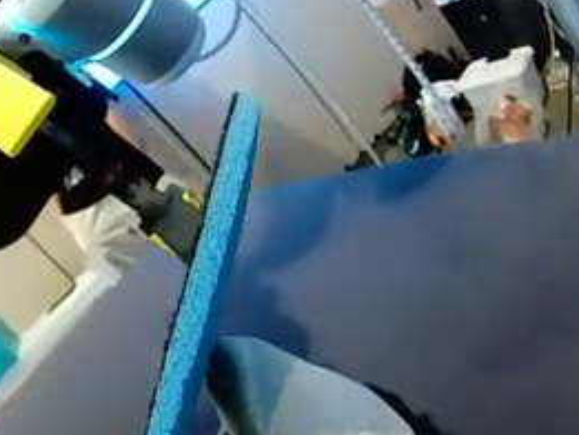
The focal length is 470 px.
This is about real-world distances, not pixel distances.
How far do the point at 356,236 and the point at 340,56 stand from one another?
233.1 cm

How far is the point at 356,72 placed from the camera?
8.458 feet

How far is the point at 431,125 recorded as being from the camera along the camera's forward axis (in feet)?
7.716

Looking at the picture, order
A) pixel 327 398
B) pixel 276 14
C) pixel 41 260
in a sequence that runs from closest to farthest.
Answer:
1. pixel 327 398
2. pixel 41 260
3. pixel 276 14

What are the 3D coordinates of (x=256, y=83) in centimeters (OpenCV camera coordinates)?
(-13.4, -68.0, 232.5)

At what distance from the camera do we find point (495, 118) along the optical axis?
5.997 feet

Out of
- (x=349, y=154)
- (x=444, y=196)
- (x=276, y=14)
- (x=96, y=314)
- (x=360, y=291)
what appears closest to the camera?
(x=360, y=291)

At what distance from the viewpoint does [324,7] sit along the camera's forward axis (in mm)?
2489

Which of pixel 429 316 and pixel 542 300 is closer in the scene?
pixel 542 300

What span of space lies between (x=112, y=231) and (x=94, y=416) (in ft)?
3.701

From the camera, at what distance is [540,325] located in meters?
0.205

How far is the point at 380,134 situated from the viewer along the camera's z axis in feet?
8.730

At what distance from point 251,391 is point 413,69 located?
17.51 inches

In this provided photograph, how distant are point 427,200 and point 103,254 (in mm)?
1355

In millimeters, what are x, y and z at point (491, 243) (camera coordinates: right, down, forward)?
(130, 9, 281)

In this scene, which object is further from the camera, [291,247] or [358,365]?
[291,247]

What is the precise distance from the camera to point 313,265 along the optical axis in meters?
0.411

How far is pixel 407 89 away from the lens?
2.455m

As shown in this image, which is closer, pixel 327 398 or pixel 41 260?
pixel 327 398

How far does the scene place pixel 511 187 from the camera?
312 mm

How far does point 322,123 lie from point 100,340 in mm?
2037

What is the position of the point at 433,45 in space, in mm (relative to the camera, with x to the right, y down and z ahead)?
(923, -1049, 2635)

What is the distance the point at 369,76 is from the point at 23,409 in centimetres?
246.1
